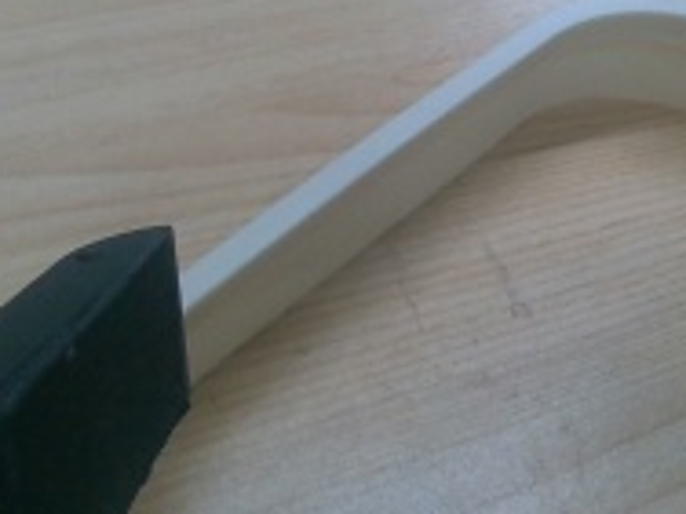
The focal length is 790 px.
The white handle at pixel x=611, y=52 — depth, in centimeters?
Its depth is about 17.8 cm.
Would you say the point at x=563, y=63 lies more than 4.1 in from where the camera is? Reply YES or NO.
YES
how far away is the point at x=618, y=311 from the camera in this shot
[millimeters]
It's 163 mm away.
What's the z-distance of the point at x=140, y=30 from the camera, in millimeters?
Roughly 212 mm.
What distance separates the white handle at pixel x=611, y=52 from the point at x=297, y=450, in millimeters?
113 mm
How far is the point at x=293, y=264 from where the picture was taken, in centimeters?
Around 15.6 cm.
